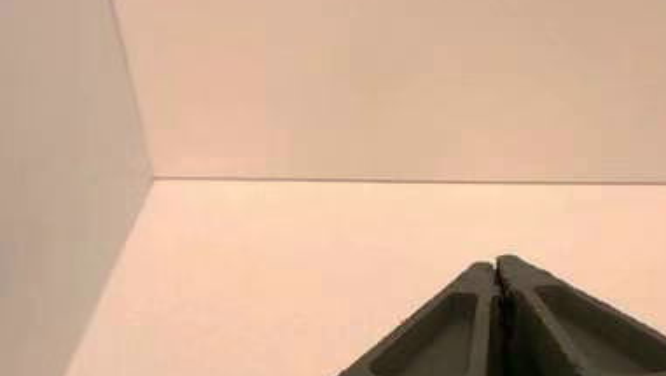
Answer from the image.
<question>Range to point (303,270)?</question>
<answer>61.3cm.</answer>
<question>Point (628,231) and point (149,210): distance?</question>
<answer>40.7cm.</answer>
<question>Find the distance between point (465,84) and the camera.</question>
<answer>62.3cm.</answer>
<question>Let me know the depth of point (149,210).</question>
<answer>68.1cm.</answer>
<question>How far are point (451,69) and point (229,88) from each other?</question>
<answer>18.7cm.</answer>
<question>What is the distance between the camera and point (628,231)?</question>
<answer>60.4cm.</answer>
